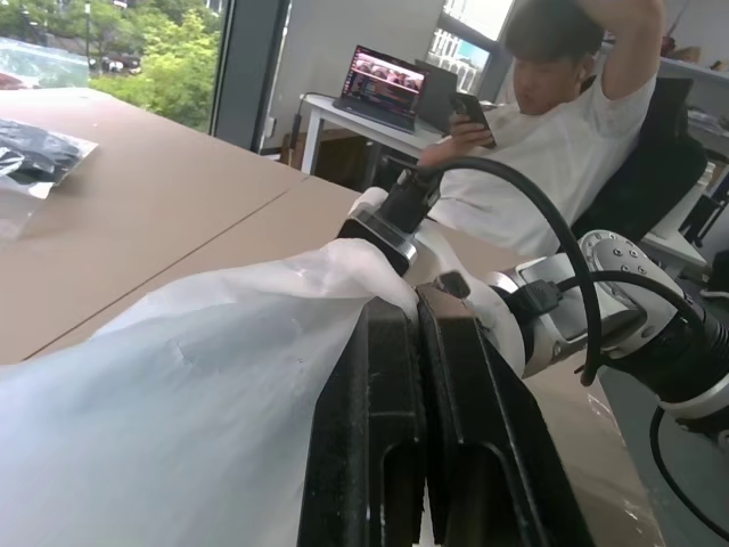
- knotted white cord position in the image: Knotted white cord not found.
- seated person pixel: [570, 127]
